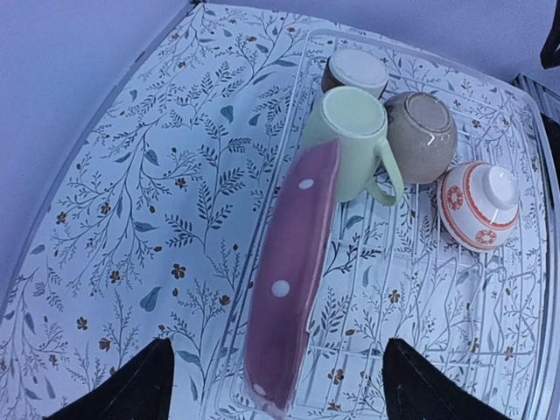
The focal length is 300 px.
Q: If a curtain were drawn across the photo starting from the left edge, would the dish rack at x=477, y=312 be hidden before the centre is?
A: no
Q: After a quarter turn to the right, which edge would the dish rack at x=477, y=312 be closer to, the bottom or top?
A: bottom
